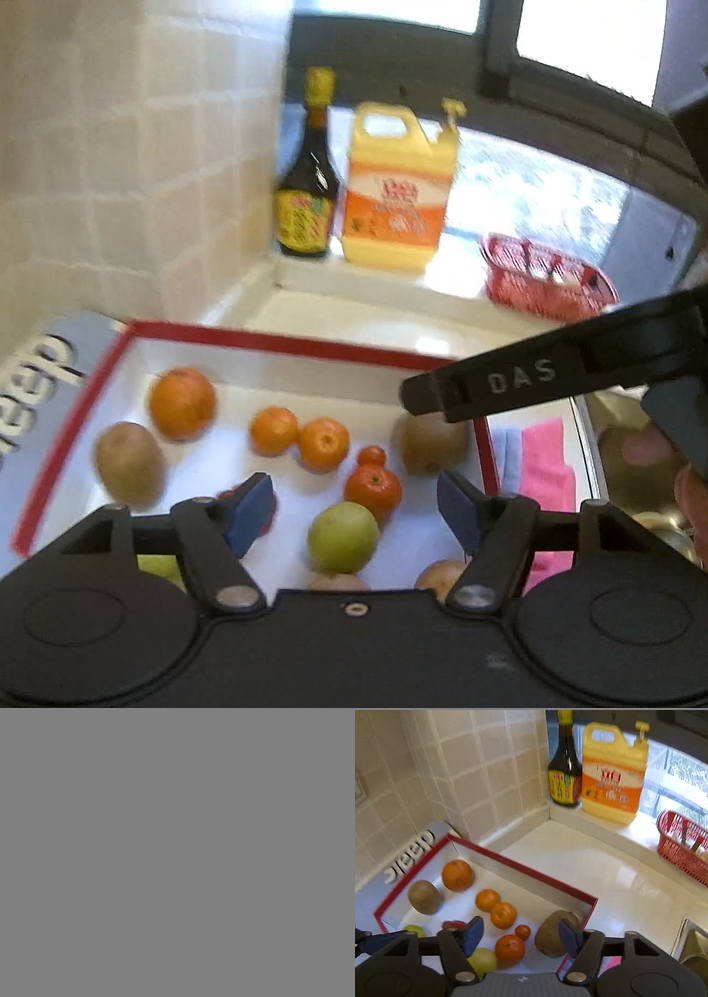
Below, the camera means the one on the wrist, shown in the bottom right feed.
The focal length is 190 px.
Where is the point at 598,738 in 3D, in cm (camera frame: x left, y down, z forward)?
(-14.5, -24.9, 33.6)

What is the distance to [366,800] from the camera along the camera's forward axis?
313 millimetres

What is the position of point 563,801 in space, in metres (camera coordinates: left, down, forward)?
(-0.084, -0.136, 0.475)

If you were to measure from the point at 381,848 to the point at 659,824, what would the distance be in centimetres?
66.2

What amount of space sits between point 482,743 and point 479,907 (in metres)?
0.293

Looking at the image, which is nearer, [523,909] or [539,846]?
[523,909]

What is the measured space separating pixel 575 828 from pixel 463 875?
0.312 meters

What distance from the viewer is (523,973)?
22.9 cm

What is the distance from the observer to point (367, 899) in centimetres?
33.5

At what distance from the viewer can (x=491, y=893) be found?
289mm

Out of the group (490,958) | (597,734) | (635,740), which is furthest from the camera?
(597,734)

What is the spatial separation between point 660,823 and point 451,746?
1.364 ft

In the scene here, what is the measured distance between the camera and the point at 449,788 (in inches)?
12.34

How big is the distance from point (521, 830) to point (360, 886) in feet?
1.559

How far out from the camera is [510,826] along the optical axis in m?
0.451

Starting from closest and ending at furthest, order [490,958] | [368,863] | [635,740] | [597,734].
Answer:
[490,958] < [635,740] < [597,734] < [368,863]

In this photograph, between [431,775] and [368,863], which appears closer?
[431,775]

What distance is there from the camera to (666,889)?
1.083ft

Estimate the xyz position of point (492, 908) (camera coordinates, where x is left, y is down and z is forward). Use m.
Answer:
(0.059, 0.082, 0.273)

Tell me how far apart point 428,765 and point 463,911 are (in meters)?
0.301

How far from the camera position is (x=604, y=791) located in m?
0.387

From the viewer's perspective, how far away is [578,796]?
1.533 ft

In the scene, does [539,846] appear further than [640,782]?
Yes
